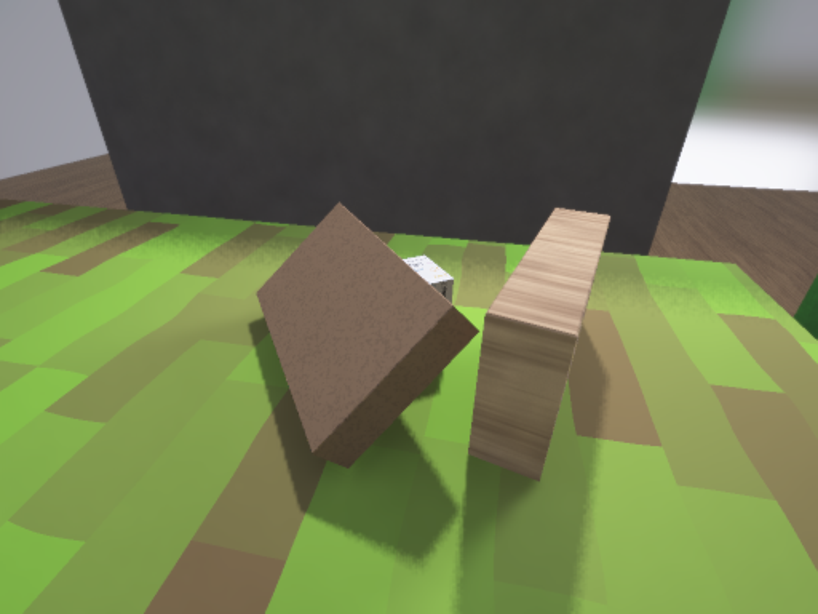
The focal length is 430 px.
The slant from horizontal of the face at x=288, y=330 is 41°.
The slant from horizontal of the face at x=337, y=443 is 90°.
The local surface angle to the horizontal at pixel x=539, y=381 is 90°.
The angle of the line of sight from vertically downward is 59°.
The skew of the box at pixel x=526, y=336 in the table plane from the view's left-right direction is 64°.
